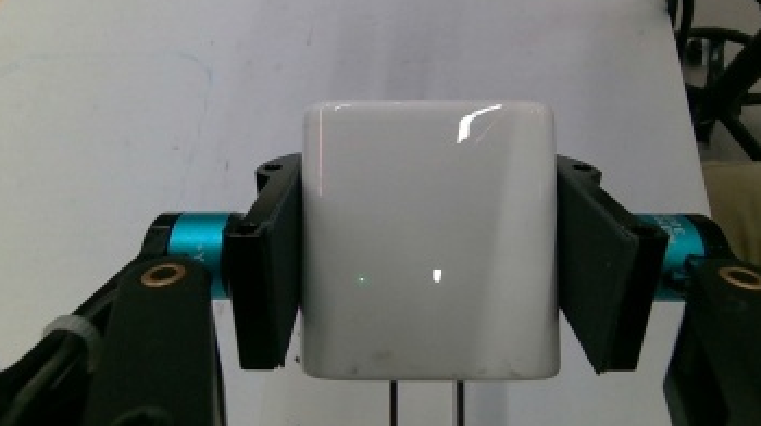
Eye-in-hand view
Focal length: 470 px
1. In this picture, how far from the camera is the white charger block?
That's 8.8 centimeters.
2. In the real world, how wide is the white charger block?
4.6 centimeters wide.
